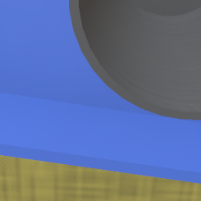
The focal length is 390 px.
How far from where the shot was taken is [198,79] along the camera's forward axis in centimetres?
14.8

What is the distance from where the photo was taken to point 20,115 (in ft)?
0.664

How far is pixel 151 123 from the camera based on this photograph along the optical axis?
0.216 meters

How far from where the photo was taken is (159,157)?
18.9 centimetres
